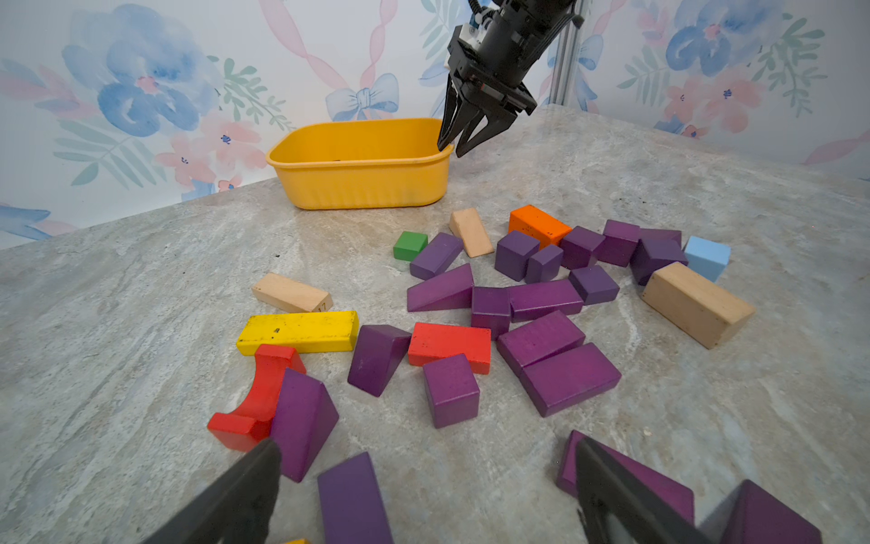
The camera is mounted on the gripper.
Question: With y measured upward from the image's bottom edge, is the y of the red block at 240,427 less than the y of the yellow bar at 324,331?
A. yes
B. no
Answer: A. yes

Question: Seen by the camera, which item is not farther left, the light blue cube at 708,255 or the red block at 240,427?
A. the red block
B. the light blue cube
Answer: B. the light blue cube

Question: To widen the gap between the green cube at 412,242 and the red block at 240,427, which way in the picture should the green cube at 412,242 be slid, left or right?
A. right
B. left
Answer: A. right

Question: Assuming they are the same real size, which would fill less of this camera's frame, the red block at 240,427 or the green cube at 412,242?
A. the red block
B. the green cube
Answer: B. the green cube

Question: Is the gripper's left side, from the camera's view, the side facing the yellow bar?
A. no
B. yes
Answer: B. yes

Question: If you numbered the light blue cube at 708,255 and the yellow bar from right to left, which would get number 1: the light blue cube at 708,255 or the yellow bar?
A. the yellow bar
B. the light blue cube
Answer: B. the light blue cube

